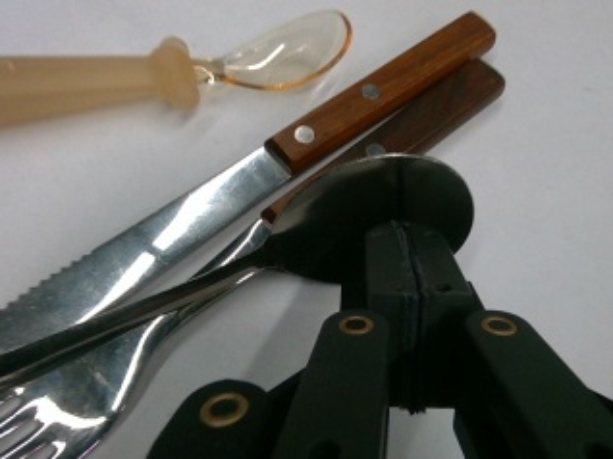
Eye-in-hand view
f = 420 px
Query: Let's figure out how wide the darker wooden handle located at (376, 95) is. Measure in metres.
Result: 0.015 metres.
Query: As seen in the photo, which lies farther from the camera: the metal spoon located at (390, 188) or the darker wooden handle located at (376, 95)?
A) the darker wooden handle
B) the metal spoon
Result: A)
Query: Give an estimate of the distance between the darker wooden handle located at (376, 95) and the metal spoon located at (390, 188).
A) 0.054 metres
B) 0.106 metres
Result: A)
